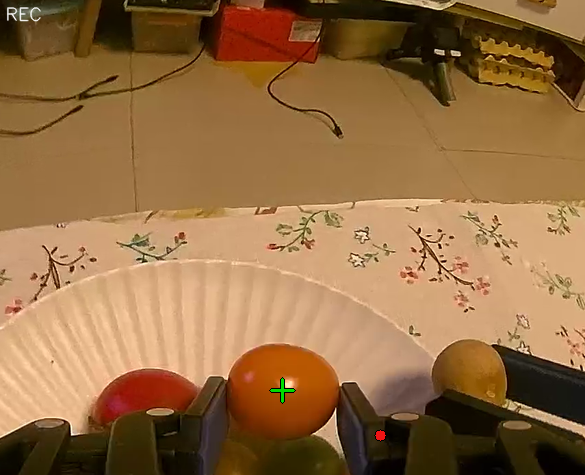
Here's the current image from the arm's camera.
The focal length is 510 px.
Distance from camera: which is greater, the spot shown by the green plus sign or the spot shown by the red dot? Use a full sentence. Comparing the spot shown by the red dot and the spot shown by the green plus sign, the more distant object is the spot shown by the green plus sign.
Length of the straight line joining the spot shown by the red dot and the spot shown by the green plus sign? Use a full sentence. The distance separating the spot shown by the red dot and the spot shown by the green plus sign is roughly 3.8cm.
